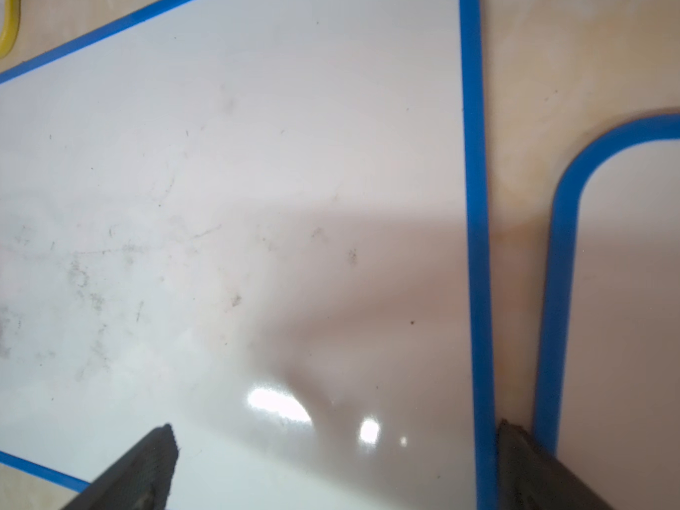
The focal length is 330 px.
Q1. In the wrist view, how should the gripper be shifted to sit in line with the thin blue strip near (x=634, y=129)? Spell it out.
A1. eight centimetres to the right, then eight centimetres up

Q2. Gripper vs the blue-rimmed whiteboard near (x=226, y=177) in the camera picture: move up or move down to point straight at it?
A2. up

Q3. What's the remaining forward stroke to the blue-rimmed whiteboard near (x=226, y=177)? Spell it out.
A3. eight centimetres

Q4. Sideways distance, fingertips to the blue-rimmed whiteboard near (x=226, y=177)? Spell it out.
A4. four centimetres to the left

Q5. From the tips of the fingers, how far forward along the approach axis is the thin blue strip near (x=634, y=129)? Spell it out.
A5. three centimetres

